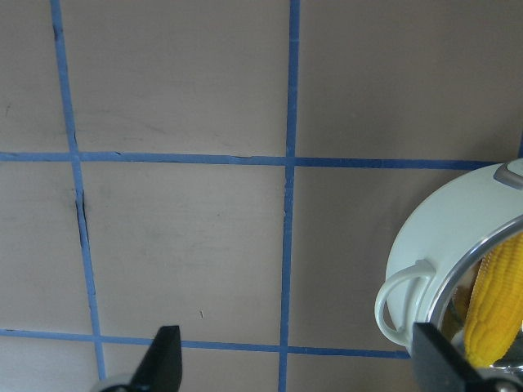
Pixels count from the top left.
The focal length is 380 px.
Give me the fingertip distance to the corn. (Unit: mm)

I estimate 271mm.

